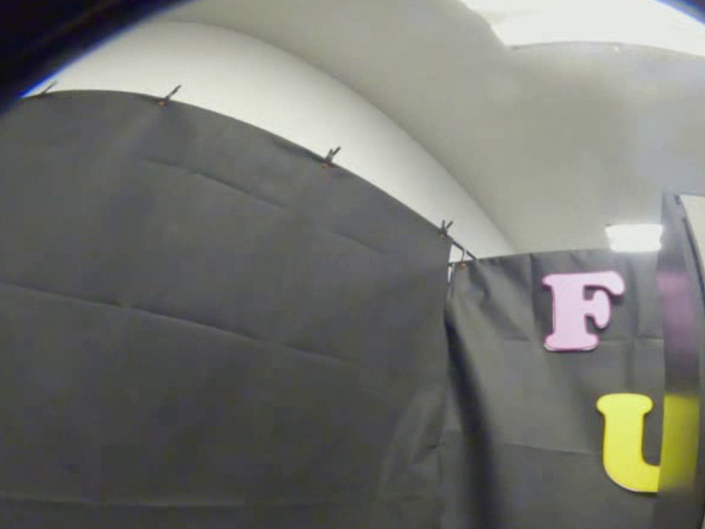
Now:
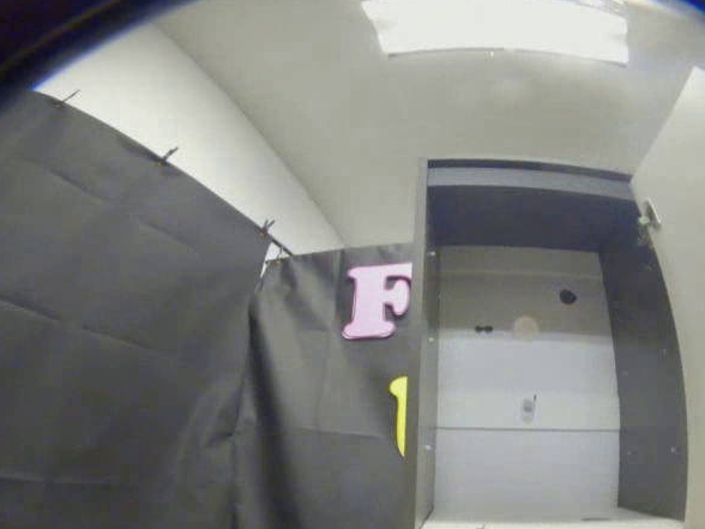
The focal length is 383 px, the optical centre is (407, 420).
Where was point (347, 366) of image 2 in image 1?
[551, 379]
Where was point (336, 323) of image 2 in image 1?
[536, 333]
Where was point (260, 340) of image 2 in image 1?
[460, 349]
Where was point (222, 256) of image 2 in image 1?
[413, 260]
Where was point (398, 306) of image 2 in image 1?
[600, 318]
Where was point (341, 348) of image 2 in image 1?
[544, 360]
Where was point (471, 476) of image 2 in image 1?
hidden
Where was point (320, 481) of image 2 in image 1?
[526, 497]
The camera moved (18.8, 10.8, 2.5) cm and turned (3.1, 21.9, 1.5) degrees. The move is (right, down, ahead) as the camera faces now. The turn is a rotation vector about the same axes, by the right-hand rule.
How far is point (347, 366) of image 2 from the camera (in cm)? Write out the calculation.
Match in image 1: (551, 379)
Lens distortion: too large to triangulate
Estimated depth ≈ 119.3 cm
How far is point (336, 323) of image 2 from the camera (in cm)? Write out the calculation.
Match in image 1: (536, 333)
Lens distortion: too large to triangulate
Estimated depth ≈ 125.4 cm
